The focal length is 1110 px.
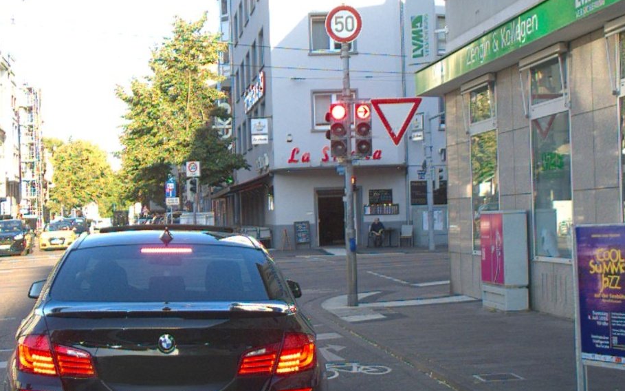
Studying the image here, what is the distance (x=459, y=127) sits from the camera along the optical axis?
18298 mm

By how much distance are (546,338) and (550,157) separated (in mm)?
3679

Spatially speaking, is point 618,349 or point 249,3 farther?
point 249,3

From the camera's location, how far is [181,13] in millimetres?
49615

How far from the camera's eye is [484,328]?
1368cm

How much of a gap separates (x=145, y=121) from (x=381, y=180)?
10802mm

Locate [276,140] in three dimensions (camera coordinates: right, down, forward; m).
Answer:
(-1.54, -2.24, 47.02)

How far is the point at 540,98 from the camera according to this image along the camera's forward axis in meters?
18.3

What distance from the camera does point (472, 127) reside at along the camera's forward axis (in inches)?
715

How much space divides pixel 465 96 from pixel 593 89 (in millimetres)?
4987

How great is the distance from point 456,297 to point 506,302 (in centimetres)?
261

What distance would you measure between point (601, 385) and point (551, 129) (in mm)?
9738

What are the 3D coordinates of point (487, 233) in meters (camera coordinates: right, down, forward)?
(2.52, 0.53, 16.38)

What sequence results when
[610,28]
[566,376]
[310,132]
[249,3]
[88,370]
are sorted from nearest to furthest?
[88,370]
[566,376]
[610,28]
[310,132]
[249,3]

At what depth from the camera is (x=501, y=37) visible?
15224mm

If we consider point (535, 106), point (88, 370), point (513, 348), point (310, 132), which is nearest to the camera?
point (88, 370)

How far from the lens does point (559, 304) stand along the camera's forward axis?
1463 centimetres

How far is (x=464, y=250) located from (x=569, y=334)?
6.40 metres

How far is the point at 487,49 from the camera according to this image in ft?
51.4

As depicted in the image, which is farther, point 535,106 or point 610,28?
point 535,106

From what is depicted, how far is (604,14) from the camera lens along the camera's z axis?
12.1 m

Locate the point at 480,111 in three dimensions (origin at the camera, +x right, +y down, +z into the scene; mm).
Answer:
(2678, -1286, 18247)

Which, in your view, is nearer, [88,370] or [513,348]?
[88,370]
